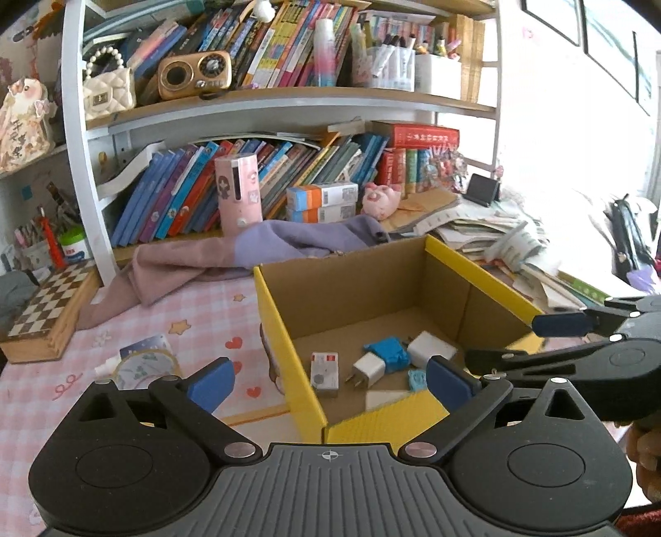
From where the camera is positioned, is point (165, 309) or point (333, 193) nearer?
point (165, 309)

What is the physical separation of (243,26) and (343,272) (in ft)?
1.810

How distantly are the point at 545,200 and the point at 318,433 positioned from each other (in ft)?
4.039

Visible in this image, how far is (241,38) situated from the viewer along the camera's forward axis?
458 mm

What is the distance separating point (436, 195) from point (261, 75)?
18.43 inches

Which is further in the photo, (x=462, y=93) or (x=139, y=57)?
(x=462, y=93)

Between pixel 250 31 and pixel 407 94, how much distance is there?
1.166 ft

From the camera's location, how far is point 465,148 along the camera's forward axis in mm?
776

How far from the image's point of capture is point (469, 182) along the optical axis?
27.23 inches

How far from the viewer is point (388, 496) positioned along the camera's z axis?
0.047 metres

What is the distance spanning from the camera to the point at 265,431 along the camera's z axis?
28.7cm

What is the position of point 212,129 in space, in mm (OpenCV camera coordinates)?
(-313, -409, 693)

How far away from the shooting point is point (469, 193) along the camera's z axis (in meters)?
0.689

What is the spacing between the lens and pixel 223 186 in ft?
1.754

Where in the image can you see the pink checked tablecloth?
(182,314)

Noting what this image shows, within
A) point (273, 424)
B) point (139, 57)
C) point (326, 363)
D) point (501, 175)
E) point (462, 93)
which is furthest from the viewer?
point (501, 175)

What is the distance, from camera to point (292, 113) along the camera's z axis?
736 millimetres

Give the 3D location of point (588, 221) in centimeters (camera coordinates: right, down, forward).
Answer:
(119.4, -29.9, 104.6)
